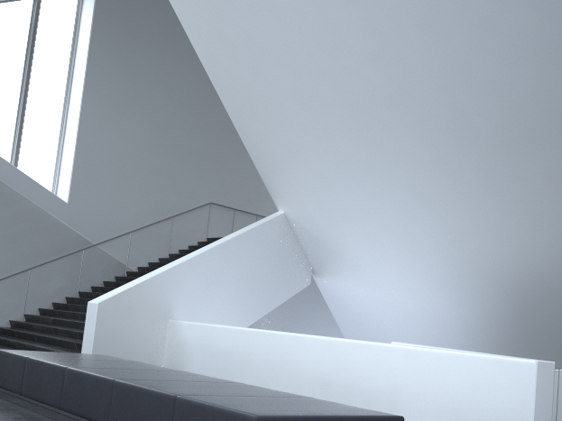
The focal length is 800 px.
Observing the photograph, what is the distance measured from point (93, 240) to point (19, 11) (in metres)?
6.00

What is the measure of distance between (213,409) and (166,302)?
8640 mm

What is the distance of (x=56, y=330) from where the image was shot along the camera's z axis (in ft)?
55.6

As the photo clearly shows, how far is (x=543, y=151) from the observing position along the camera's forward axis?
972cm

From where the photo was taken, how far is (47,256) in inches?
795

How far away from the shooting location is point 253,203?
2648cm

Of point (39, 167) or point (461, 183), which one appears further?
point (39, 167)

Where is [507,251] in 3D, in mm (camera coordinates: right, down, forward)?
(3454, 619, 12014)

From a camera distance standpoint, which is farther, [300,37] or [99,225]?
[99,225]

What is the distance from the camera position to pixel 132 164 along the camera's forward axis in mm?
22376

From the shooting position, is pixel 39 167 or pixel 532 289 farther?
pixel 39 167

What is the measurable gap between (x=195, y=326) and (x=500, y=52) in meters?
7.26

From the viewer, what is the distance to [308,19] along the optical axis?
11.7m

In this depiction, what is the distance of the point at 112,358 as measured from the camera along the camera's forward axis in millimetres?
10397

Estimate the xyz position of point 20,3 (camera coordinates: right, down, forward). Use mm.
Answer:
(-6442, -5136, 20382)

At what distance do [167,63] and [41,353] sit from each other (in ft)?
48.3

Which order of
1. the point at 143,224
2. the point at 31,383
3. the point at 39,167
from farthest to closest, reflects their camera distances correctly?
the point at 143,224 → the point at 39,167 → the point at 31,383

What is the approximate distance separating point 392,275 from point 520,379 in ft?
25.6

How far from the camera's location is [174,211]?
23.6 meters

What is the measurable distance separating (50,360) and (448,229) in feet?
21.9

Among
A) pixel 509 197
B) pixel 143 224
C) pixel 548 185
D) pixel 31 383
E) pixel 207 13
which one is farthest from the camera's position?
pixel 143 224

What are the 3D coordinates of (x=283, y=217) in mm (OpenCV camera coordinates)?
(68, 167, 18218)

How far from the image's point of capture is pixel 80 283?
20980 millimetres
